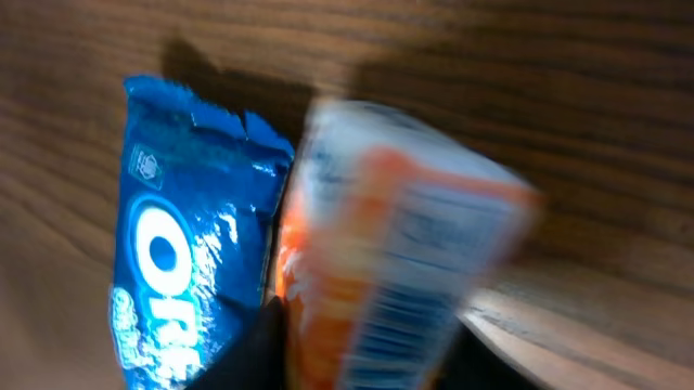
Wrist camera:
Of the two, the spot at pixel column 550, row 15 and the spot at pixel column 146, row 49, which one is farther back? Return JSON. -> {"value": "spot at pixel column 146, row 49"}
Of the two, the spot at pixel column 400, row 94 and the spot at pixel column 405, row 298, which one is farther back? Return JSON. -> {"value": "spot at pixel column 400, row 94"}
For this image, determine the depth of the spot at pixel column 617, row 264. In inches, please. Return JSON. -> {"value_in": 3.4}
